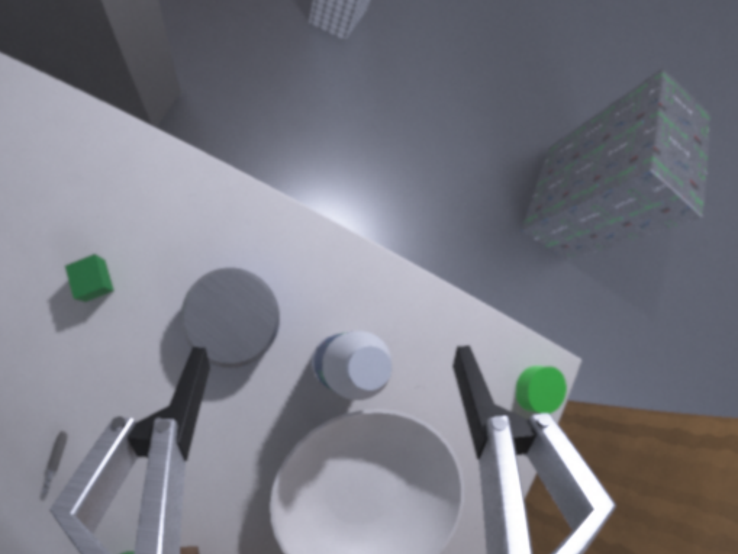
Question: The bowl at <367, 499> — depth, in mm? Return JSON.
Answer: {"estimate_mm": 406}

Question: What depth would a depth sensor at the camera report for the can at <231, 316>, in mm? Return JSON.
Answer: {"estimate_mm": 372}

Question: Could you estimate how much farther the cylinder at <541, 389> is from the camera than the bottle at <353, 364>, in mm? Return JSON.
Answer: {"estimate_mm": 132}

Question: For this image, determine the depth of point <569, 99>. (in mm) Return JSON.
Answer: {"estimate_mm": 1704}

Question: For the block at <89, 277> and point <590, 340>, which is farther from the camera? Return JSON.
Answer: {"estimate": "point <590, 340>"}

